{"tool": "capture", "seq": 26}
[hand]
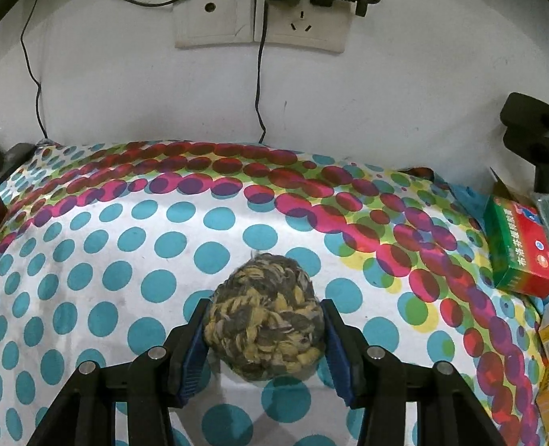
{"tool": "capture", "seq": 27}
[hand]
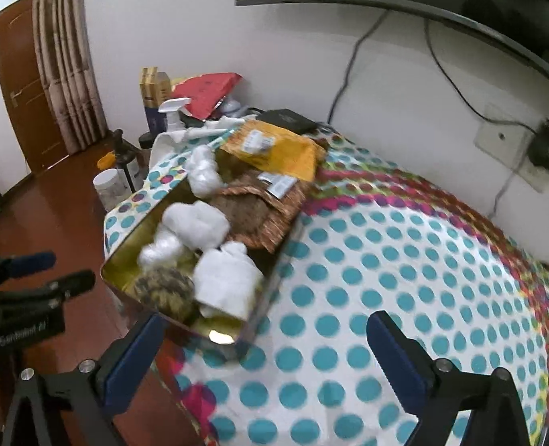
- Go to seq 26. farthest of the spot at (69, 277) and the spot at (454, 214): spot at (454, 214)
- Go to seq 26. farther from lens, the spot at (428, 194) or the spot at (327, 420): spot at (428, 194)
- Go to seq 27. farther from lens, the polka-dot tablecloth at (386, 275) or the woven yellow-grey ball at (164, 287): polka-dot tablecloth
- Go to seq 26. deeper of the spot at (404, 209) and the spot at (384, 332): spot at (404, 209)
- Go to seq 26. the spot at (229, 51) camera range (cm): 20.2
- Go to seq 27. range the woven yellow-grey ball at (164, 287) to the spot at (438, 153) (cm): 48.8
